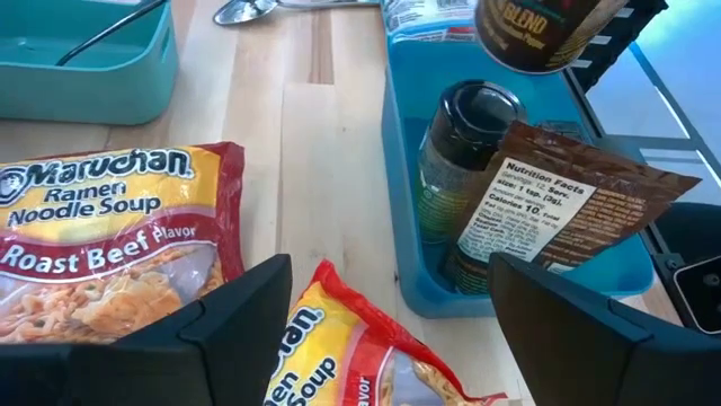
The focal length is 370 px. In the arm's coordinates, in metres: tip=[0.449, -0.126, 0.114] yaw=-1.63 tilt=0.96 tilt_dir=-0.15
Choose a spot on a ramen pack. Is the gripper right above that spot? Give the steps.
Ramen pack: pixel (361, 361)
Going straight down, the gripper lands at: (364, 343)
Offset right in the picture ≈ -0.002 m
Offset up in the picture ≈ -0.008 m
Picture right, in the arm's axes = (cos(yaw), sin(yaw)) = (cos(-1.63), sin(-1.63)) = (-0.059, -0.998)
Picture up, in the arm's axes = (-sin(yaw), cos(yaw)) = (0.998, -0.059)
Move = offset right × picture right + offset up × picture up = -0.002 × (-0.059, -0.998) + (-0.008) × (0.998, -0.059) = (-0.008, 0.002) m
Target = tip + move = (0.449, -0.126) + (-0.008, 0.002) = (0.441, -0.124) m
Length of the move = √((-0.008)² + 0.002²) = 0.008 m
Lined up (within 0.02 m)? 0.008 < 0.02, so yes
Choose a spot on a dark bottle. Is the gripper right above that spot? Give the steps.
Dark bottle: pixel (464, 153)
Going straight down, the gripper lands at: (364, 343)
Offset right in the picture ≈ 0.043 m
Offset up in the picture ≈ 0.076 m
Picture right, in the arm's axes = (cos(yaw), sin(yaw)) = (cos(-1.63), sin(-1.63)) = (-0.059, -0.998)
Picture up, in the arm's axes = (-sin(yaw), cos(yaw)) = (0.998, -0.059)
Move = offset right × picture right + offset up × picture up = 0.043 × (-0.059, -0.998) + 0.076 × (0.998, -0.059) = (0.073, -0.047) m
Target = tip + move = (0.449, -0.126) + (0.073, -0.047) = (0.522, -0.173) m
Length of the move = √(0.073² + (-0.047)²) = 0.087 m
Lined up (within 0.02 m)? 0.087 ≥ 0.02, so no
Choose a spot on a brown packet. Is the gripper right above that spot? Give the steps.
Brown packet: pixel (561, 209)
Going straight down, the gripper lands at: (364, 343)
Offset right in the picture ≈ 0.085 m
Offset up in the picture ≈ 0.048 m
Picture right, in the arm's axes = (cos(yaw), sin(yaw)) = (cos(-1.63), sin(-1.63)) = (-0.059, -0.998)
Picture up, in the arm's axes = (-sin(yaw), cos(yaw)) = (0.998, -0.059)
Move = offset right × picture right + offset up × picture up = 0.085 × (-0.059, -0.998) + 0.048 × (0.998, -0.059) = (0.043, -0.088) m
Target = tip + move = (0.449, -0.126) + (0.043, -0.088) = (0.492, -0.214) m
Length of the move = √(0.043² + (-0.088)²) = 0.098 m
Lined up (within 0.02 m)? 0.098 ≥ 0.02, so no
